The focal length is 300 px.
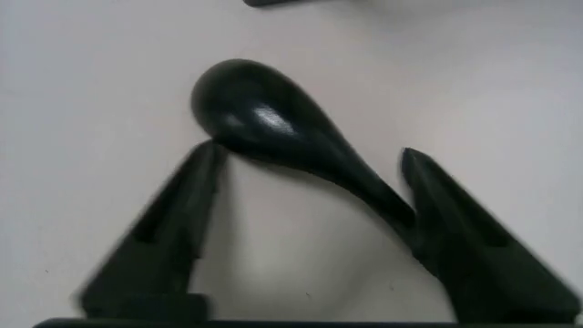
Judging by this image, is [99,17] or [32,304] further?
[99,17]

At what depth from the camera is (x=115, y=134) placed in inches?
5.71

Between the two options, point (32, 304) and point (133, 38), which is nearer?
point (32, 304)

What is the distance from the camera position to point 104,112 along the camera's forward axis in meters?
0.146

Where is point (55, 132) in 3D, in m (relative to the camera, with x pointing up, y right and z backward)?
(0.013, -0.112, -0.139)

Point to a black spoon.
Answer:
[272, 128]

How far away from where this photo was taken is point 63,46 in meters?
0.148

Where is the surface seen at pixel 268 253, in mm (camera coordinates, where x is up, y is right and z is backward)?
(-47, -11, -149)

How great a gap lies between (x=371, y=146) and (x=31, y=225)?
168mm

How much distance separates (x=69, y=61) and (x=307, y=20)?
0.128 metres

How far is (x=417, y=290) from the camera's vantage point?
158mm

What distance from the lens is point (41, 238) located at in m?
0.130

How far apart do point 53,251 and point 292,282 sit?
0.109m

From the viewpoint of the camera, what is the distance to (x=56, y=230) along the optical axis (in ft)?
0.431

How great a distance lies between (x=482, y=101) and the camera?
15.7cm

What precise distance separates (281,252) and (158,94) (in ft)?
0.339

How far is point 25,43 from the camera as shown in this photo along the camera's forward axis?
0.145m
